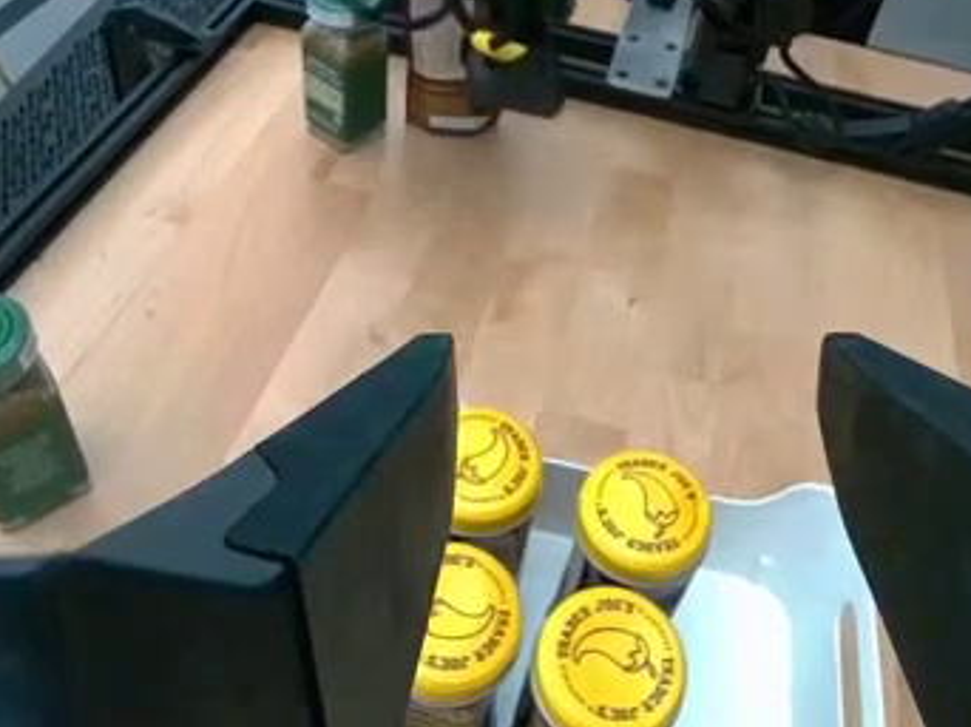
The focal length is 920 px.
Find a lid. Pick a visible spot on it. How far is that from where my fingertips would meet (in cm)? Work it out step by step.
Where the fingertips would meet: at (635, 388), depth ≈ 11.0 cm
Lid: at (609, 646), depth ≈ 29.2 cm
Ahead = object depth - fingertip depth = 29.2 - 11.0 = 18.2 cm
Right of the fingertips ≈ 0.9 cm
Down from the fingertips ≈ 11.4 cm
Total distance = √(ahead² + right² + down²) = √(18.2² + 0.9² + 11.4²) = 21.5 cm
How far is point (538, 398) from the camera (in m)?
0.50
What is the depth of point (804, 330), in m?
0.56
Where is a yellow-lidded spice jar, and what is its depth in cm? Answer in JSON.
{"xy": [475, 611], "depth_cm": 29.3}
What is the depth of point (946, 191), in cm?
67.9
